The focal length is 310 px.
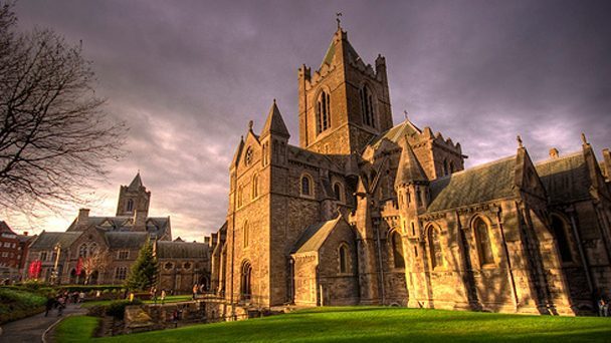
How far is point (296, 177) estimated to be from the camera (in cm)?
2850

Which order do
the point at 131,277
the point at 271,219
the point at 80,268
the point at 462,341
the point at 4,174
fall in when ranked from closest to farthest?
the point at 462,341 → the point at 4,174 → the point at 271,219 → the point at 131,277 → the point at 80,268

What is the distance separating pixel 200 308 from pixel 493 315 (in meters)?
24.6

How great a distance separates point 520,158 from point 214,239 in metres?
37.5

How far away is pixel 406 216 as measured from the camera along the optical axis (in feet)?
74.9

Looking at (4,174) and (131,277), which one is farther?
(131,277)

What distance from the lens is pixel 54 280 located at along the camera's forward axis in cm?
5378

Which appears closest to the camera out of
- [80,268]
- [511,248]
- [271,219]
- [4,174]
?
[4,174]

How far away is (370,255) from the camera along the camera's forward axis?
23.2 m

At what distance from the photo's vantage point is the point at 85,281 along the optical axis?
182 ft

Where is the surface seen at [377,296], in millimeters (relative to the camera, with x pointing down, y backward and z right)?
(8897, -22250, 5109)

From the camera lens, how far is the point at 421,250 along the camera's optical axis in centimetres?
2117

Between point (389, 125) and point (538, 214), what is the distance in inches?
1051

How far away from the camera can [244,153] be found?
33438 millimetres

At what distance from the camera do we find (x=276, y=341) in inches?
376

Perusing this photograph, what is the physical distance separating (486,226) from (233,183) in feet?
82.8

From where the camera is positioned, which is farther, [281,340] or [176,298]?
[176,298]

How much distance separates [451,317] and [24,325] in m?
24.3

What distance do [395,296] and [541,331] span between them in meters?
13.7

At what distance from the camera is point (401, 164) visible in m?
24.7

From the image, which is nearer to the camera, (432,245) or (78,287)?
(432,245)

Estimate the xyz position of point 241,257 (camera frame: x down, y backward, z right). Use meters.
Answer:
(8.23, -29.95, -6.11)

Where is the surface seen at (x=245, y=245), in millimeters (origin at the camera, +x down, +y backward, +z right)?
(7026, -29766, -5688)
